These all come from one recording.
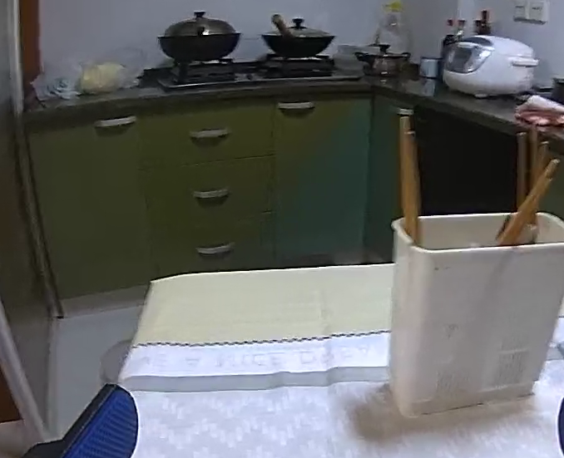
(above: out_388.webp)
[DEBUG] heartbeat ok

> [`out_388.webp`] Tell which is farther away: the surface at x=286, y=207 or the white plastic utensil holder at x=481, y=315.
the surface at x=286, y=207
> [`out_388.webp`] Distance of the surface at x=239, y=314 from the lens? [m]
Looks like 0.56 m.
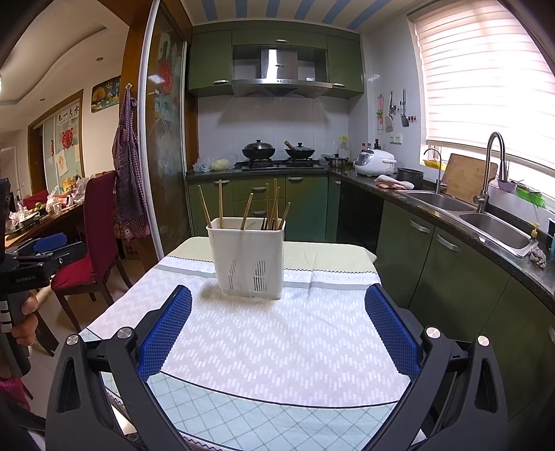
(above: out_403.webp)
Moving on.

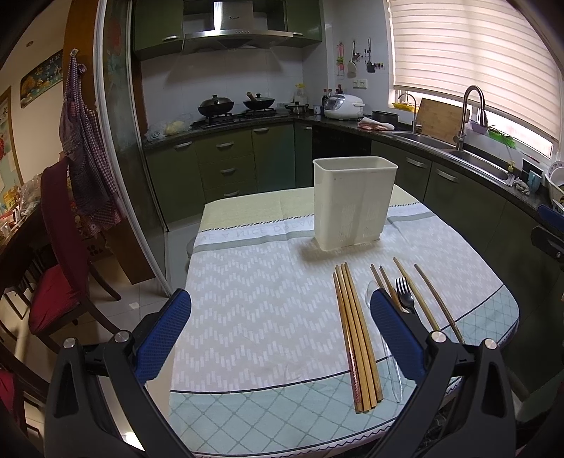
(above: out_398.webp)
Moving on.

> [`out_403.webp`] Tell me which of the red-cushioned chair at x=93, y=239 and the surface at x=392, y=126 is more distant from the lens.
That would be the surface at x=392, y=126.
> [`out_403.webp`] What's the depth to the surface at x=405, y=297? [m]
Depth: 0.89 m.
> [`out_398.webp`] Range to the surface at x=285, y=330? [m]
It's roughly 0.27 m from the lens.
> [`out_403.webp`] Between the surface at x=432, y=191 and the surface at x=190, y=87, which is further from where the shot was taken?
the surface at x=190, y=87
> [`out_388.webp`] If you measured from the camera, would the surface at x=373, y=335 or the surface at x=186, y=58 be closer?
The surface at x=373, y=335 is closer.
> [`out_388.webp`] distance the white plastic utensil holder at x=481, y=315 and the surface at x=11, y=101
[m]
About 1.60 m apart.
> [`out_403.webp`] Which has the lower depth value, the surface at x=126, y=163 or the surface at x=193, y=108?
The surface at x=126, y=163.
